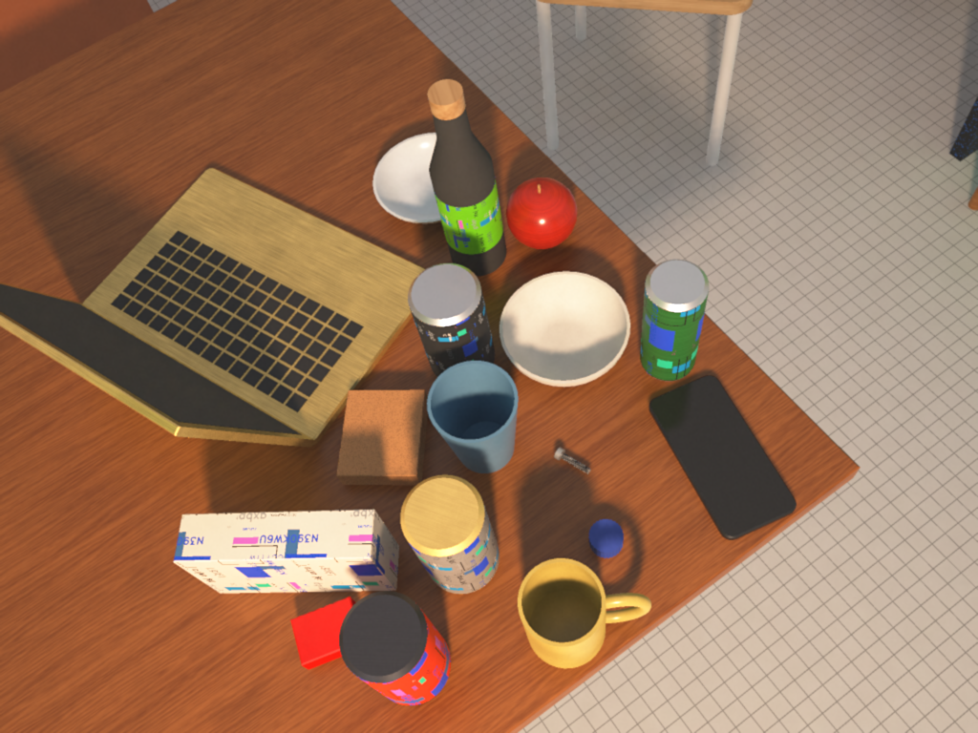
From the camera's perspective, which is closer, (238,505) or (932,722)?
(238,505)

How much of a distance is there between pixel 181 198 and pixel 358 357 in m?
0.316

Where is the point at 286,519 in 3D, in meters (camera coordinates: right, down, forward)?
(-0.164, 0.124, 0.718)

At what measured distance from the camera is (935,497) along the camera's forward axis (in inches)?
65.01

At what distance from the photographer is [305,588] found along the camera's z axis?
0.780 meters

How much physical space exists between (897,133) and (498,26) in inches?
41.30

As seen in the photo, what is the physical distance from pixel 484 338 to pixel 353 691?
0.329 m

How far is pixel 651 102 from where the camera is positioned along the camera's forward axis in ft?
7.201

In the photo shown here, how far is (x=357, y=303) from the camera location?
3.019 feet

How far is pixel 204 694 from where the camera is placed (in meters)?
0.759

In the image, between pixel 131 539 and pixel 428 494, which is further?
pixel 131 539

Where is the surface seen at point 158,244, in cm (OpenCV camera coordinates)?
(-36.9, -13.6, 98.8)

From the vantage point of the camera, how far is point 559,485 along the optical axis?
2.667ft

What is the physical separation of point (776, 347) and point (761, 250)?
24.7cm

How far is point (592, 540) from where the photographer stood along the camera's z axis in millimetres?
767

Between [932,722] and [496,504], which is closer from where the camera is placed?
[496,504]

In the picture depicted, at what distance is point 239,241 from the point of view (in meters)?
0.977
